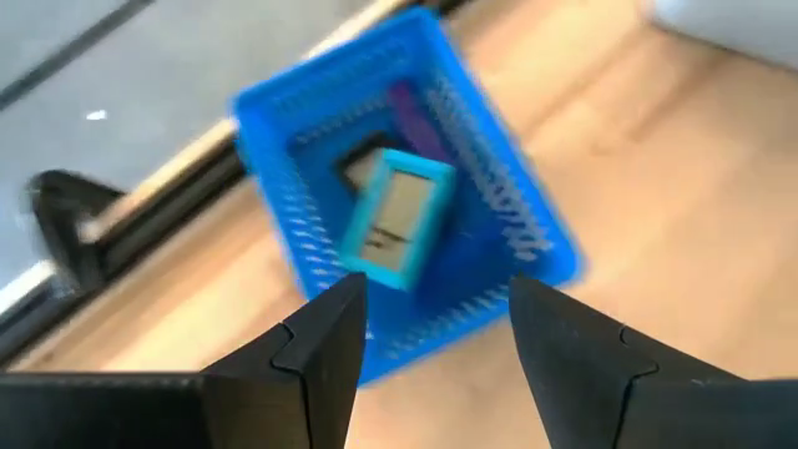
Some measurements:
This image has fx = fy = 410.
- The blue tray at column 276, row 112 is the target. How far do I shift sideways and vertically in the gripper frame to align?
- Left by 7.9cm; up by 3.9cm
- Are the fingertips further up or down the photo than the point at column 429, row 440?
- Up
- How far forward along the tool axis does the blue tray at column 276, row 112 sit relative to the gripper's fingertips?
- 13.1cm
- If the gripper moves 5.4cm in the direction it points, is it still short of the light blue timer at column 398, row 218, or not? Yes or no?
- Yes
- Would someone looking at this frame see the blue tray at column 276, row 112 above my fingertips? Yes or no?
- Yes
